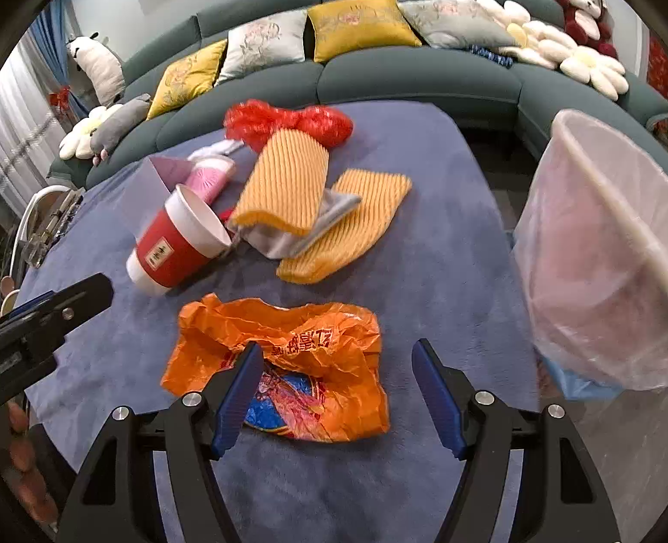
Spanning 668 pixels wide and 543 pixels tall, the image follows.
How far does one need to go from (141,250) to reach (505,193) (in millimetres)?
1014

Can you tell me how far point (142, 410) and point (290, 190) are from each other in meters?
0.22

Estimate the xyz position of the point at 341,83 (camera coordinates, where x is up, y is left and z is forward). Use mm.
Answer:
(594, -21, 695)

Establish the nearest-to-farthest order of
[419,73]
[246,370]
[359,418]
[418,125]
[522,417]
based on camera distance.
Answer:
[522,417], [246,370], [359,418], [418,125], [419,73]

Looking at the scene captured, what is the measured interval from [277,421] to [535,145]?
93.2 cm

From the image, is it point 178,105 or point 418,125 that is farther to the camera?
point 178,105

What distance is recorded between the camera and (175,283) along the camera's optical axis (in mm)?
205

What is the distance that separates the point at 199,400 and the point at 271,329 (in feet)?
0.29

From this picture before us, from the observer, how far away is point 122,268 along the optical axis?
264mm

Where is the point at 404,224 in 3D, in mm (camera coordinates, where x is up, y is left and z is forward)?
(39, -58, 211)

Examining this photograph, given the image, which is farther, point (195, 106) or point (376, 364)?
point (195, 106)

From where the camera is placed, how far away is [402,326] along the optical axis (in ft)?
0.54

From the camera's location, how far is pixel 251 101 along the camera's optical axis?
24.7 centimetres

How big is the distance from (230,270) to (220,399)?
0.523 ft

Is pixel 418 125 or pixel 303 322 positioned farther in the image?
pixel 418 125

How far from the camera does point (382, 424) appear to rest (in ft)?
0.40

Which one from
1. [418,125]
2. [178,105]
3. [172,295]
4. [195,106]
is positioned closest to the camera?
[172,295]

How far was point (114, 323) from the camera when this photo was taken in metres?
0.22

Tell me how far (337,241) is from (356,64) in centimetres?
85.7

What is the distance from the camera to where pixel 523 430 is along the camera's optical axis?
0.06 metres

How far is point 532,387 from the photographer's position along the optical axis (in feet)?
0.40

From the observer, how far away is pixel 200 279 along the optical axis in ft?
0.73

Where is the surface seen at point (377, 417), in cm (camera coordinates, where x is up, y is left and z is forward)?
(-7.4, -2.2, 12.1)
